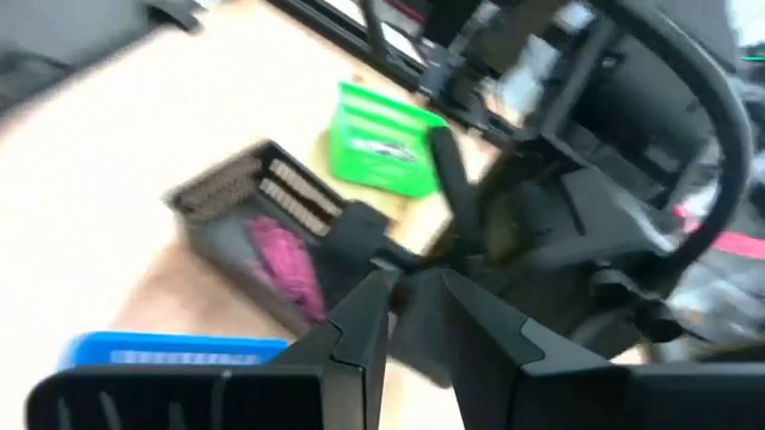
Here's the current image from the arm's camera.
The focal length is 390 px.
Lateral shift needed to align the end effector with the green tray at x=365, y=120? 0.033 m left
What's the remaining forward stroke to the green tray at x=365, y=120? 0.406 m
